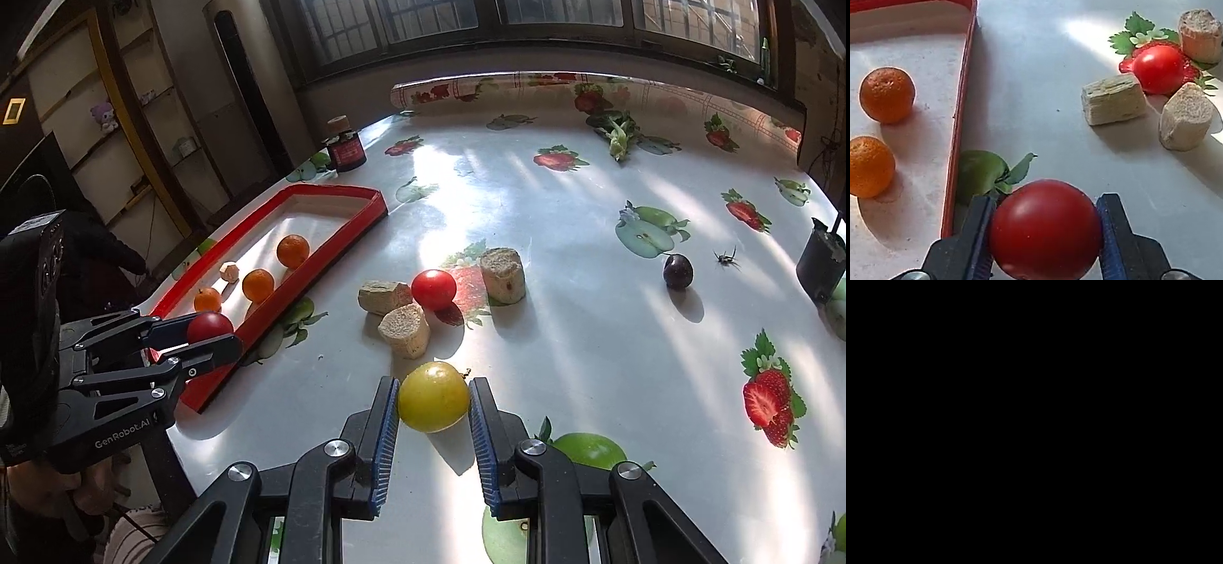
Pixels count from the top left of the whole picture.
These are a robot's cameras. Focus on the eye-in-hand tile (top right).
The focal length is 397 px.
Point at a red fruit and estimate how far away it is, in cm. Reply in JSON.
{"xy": [1044, 233], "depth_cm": 9.9}
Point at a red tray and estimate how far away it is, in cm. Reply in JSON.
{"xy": [961, 93], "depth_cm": 22.5}
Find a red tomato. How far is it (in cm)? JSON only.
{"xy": [1159, 69], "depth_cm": 24.1}
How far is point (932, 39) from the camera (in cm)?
30.5
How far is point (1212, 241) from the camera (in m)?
0.18
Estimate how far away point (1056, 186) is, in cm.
11.2
